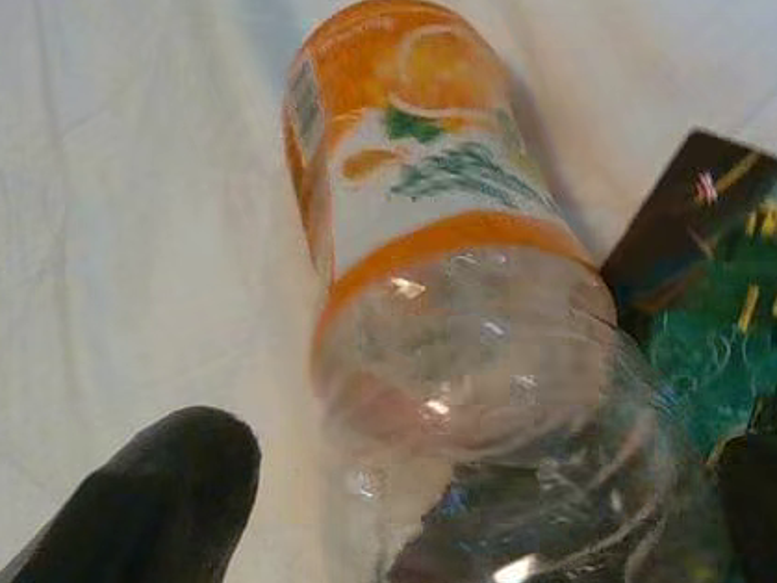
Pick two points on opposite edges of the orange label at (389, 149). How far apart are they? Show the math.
Physical span ≈ 5.3 cm
Endpoints: (292, 172), (514, 120)
Span in the image = √((514 - 292)² + (172 - 120)²) = 228 px
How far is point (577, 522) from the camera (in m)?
0.102
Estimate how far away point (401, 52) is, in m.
0.160
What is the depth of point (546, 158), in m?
0.180
